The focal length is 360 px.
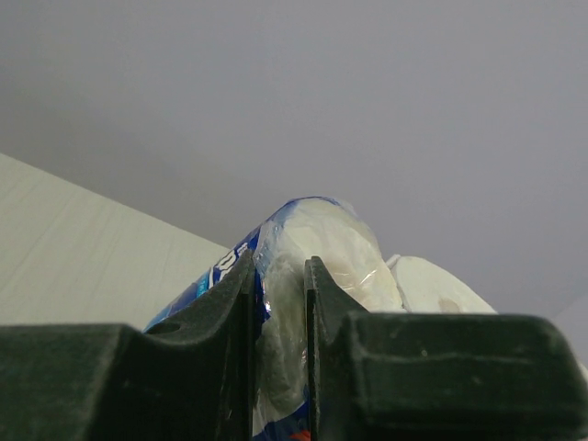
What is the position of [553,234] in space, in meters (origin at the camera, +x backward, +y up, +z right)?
(-0.448, -0.021, 0.317)

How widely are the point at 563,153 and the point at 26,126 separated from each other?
0.52m

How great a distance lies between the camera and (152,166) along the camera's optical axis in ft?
1.10

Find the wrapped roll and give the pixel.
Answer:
[322, 239]

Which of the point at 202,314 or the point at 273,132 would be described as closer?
the point at 202,314

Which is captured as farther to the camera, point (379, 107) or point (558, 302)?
point (558, 302)

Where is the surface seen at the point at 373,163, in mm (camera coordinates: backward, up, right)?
(-362, 55, 73)

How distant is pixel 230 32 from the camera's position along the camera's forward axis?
28.0 centimetres

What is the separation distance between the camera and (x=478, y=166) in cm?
37.9

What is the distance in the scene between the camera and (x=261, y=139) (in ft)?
1.09

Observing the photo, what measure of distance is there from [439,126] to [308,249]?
26.2 cm

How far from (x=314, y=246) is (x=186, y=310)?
69 millimetres

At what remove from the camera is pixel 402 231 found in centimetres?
41.9

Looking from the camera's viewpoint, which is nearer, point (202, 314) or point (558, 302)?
point (202, 314)

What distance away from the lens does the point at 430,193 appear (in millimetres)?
392

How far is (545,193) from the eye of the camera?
0.41 m

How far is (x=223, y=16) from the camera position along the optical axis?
10.74 inches

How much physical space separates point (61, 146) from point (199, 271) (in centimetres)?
17.0
